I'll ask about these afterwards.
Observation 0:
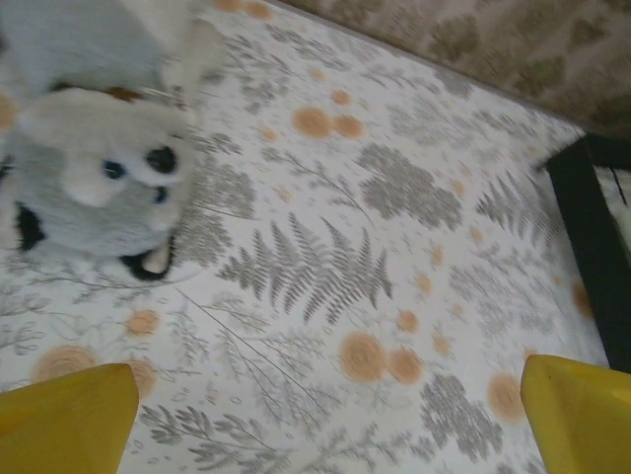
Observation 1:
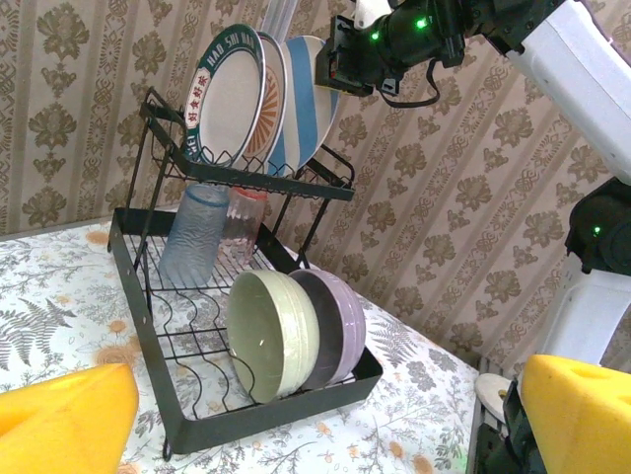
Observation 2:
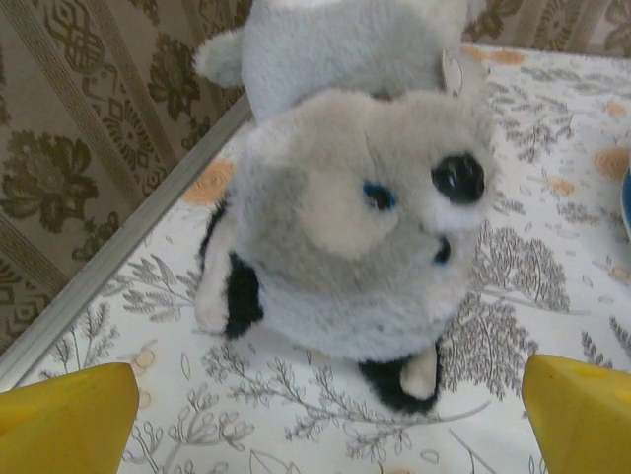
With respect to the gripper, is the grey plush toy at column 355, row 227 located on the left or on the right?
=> right
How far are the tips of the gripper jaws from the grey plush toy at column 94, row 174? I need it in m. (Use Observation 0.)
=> 0.202 metres
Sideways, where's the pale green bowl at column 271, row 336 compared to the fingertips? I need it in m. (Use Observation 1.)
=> left by 0.064 metres
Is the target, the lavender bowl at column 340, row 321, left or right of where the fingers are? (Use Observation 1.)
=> right
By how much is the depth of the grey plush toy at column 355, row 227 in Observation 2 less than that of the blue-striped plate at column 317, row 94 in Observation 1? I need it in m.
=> 0.348 metres
